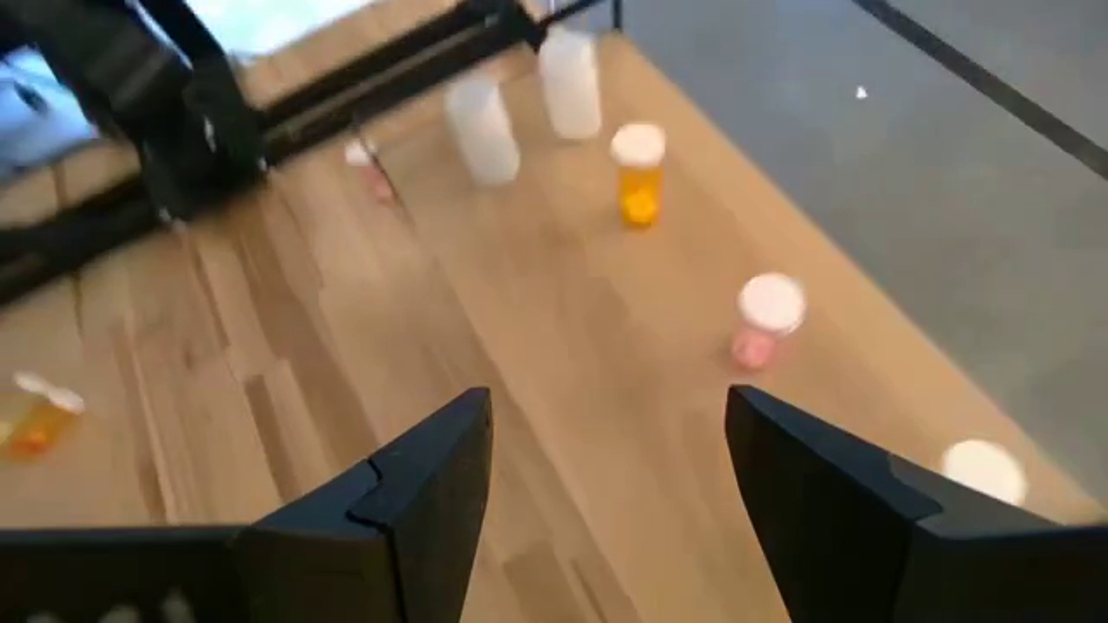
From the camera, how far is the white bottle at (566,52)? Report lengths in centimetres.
About 31.8 centimetres
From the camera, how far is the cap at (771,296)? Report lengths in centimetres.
About 23.8 centimetres
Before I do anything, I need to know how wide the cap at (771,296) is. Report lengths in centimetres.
About 2.8 centimetres
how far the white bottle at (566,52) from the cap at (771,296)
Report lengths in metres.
About 0.184 metres
